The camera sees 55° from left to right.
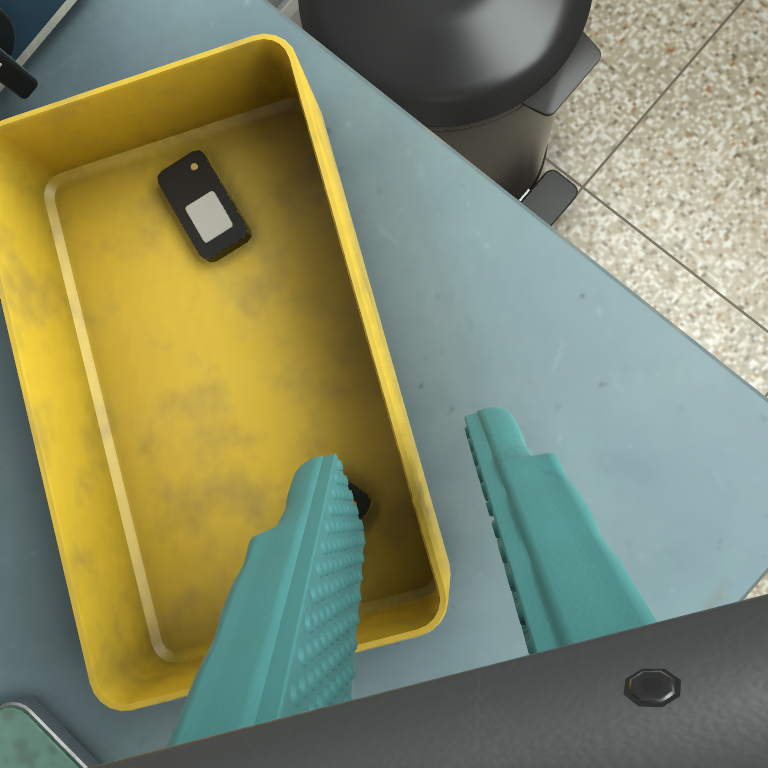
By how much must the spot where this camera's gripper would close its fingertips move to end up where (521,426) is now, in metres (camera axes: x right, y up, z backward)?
(0.036, 0.010, -0.044)

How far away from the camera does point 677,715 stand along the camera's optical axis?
2.33 inches

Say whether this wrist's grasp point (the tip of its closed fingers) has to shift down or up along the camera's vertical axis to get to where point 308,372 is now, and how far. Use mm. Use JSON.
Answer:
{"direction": "up", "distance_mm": 27}

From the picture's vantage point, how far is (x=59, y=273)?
0.24m

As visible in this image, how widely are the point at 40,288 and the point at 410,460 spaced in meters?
0.13

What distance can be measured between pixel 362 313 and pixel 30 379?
0.10 meters

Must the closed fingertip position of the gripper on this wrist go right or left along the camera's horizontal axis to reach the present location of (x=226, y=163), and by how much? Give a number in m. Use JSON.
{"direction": "left", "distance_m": 0.059}

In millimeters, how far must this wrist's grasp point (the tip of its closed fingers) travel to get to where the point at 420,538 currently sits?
49

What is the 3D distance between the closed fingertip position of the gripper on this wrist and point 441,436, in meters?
0.05

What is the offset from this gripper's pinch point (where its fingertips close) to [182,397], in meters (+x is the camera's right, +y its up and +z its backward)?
(-0.073, 0.019, -0.054)

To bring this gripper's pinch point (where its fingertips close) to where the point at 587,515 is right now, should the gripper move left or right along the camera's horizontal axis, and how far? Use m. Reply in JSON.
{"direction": "right", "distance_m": 0.025}

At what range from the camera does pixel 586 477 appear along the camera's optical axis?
0.23m

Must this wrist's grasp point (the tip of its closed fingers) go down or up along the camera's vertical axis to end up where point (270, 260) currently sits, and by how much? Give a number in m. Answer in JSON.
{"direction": "up", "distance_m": 0.063}

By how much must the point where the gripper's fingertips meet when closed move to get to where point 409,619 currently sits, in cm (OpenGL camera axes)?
(0.0, -4.1, -1.5)

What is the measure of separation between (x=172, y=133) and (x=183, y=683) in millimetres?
170

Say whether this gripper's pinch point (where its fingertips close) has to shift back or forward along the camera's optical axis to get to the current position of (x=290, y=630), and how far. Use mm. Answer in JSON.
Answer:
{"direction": "back", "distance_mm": 74}

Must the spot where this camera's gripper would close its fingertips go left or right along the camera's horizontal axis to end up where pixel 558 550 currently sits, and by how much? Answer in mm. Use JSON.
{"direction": "right", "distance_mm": 18}

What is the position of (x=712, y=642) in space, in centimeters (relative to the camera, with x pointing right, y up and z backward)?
(2.9, -2.3, -6.6)

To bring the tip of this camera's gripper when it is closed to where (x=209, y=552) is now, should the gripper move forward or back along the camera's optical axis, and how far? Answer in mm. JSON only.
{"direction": "forward", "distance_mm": 49}

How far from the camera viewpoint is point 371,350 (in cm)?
19.5
